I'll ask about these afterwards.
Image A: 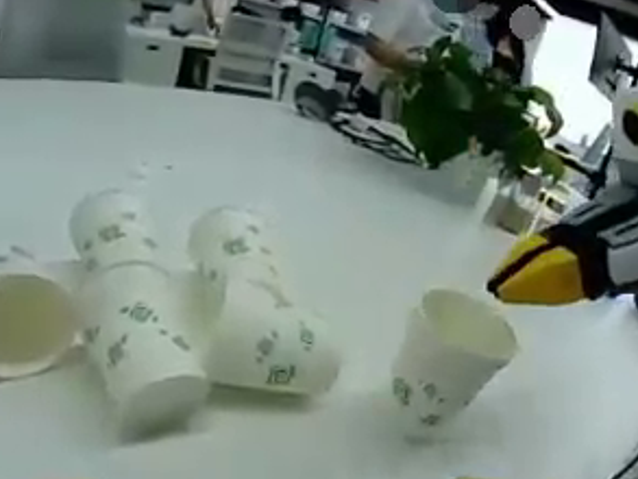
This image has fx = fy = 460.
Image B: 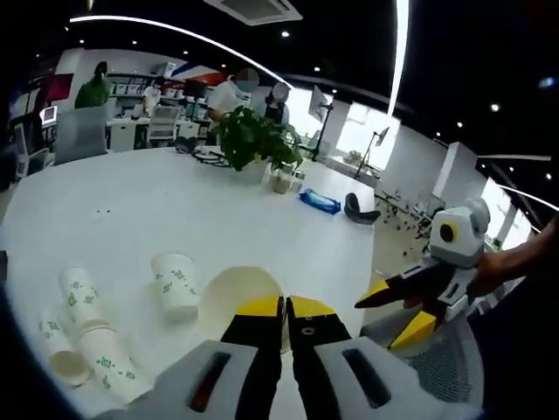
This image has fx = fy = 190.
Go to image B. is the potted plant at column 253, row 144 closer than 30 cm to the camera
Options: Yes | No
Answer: No
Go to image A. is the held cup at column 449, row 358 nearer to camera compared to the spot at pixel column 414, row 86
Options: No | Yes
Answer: Yes
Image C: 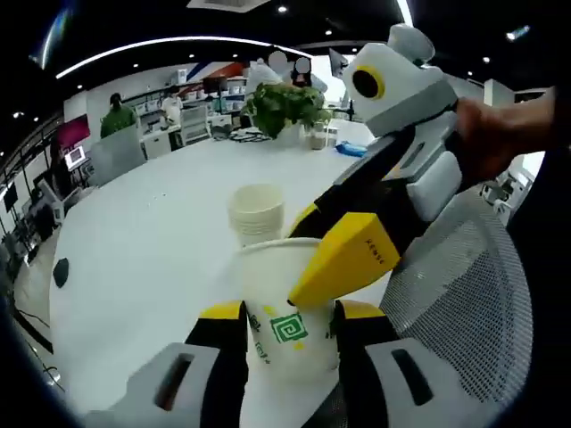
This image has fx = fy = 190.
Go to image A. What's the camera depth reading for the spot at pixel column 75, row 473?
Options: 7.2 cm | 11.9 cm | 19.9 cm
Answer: 19.9 cm
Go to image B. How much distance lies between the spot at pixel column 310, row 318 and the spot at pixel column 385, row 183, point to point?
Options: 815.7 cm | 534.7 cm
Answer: 534.7 cm
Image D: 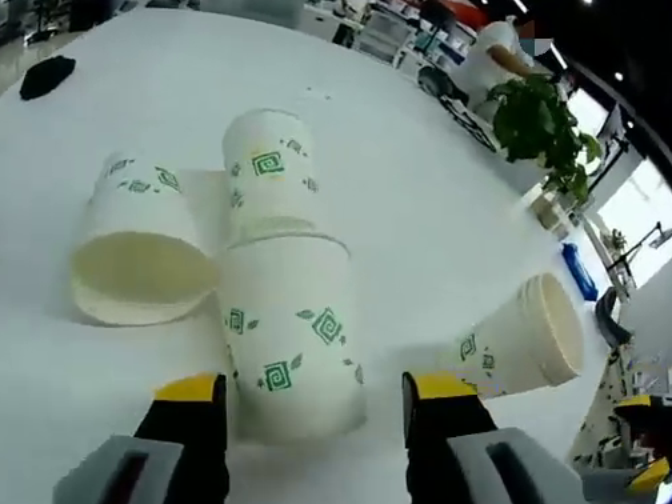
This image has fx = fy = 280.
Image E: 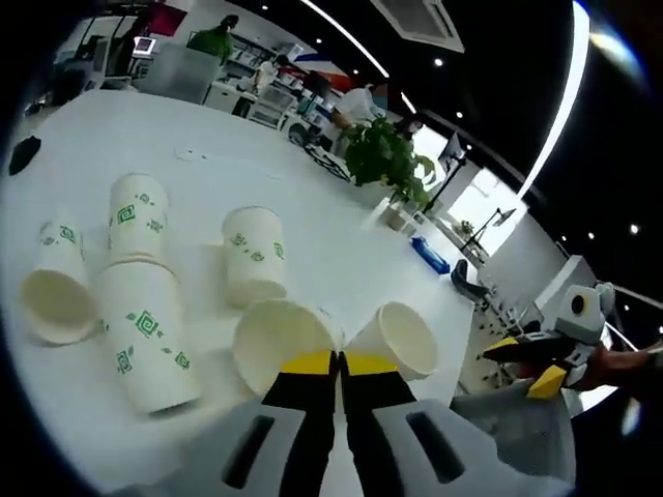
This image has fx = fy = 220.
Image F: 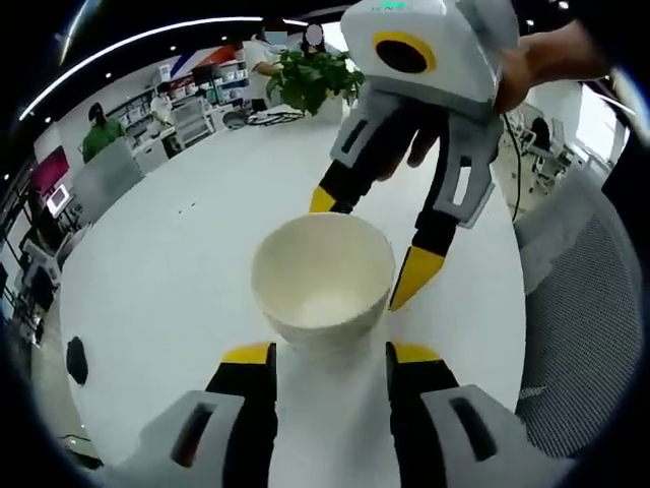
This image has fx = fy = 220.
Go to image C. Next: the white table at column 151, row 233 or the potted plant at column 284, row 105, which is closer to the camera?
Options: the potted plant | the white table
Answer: the white table
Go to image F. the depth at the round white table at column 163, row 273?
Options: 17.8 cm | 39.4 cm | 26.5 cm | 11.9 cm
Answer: 26.5 cm
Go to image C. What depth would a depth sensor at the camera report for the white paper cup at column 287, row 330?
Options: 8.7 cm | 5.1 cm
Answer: 8.7 cm
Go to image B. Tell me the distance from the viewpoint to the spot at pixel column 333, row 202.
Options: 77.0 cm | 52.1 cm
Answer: 77.0 cm
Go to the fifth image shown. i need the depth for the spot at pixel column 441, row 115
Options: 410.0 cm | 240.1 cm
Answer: 410.0 cm
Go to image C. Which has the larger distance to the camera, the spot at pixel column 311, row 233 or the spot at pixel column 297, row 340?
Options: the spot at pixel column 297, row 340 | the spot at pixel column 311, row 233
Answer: the spot at pixel column 311, row 233
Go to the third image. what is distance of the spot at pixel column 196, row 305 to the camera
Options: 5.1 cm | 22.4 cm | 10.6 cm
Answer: 22.4 cm
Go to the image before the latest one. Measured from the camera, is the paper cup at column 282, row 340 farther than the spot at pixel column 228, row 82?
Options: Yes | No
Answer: No
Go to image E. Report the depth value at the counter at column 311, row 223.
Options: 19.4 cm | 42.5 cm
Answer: 42.5 cm
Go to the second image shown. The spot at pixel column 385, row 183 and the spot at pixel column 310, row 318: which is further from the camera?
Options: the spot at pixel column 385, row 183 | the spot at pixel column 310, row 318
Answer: the spot at pixel column 385, row 183
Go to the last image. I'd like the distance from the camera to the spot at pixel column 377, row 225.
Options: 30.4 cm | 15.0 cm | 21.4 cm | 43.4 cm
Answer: 30.4 cm
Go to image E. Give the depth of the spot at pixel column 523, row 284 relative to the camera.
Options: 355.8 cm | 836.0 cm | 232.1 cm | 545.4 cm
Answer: 355.8 cm
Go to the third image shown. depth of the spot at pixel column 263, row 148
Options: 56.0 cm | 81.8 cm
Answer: 81.8 cm
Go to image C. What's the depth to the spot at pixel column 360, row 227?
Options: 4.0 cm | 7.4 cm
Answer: 7.4 cm
